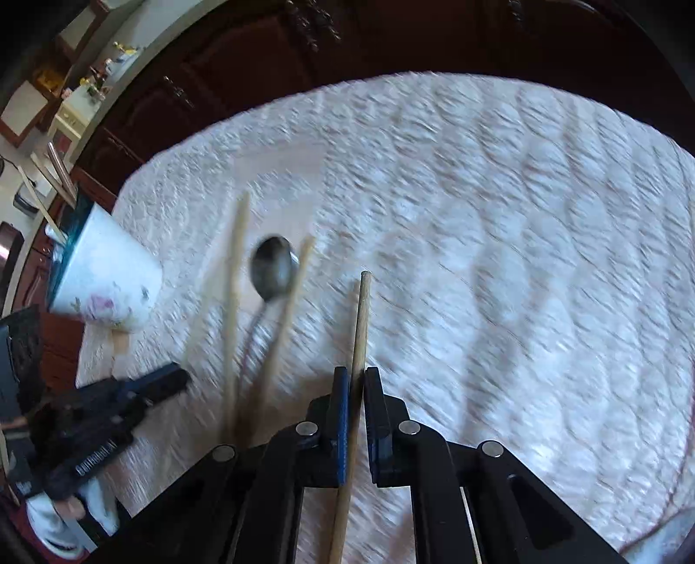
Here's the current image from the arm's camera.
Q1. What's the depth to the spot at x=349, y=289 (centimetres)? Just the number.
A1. 14.9

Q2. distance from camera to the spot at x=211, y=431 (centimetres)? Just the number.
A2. 14.9

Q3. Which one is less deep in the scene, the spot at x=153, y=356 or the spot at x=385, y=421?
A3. spot at x=385, y=421

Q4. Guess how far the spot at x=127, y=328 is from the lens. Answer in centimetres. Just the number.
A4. 21.1

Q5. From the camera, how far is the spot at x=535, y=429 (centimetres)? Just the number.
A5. 9.2

